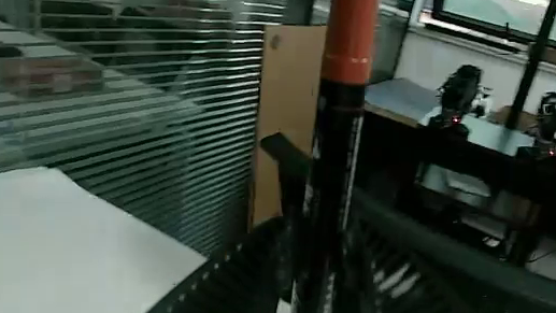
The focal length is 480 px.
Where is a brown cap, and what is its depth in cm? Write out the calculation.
Position in the image: (347, 56)
Endpoints: (330, 11), (376, 17)
Span in the image = sqrt((376 - 330)^2 + (17 - 11)^2) = 46 px
True span ≈ 1.1 cm
Depth = focal length * true span / span in the image = 480 * 1.1 / 46 = 11.5 cm
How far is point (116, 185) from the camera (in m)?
0.955
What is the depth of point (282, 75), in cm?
124.9
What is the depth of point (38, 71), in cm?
75.6
